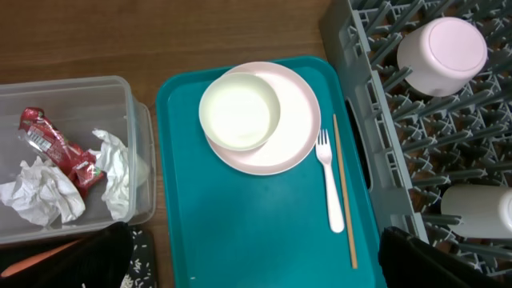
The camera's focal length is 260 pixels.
lateral move to align with the teal tray at (253, 238) = Left by 0.5 cm.
lateral move to align with the wooden stick at (337, 132) = Right by 13.2 cm.
lateral move to align with the fork at (322, 147) = Right by 10.5 cm.
lateral move to align with the white plate at (270, 159) = Right by 2.2 cm.
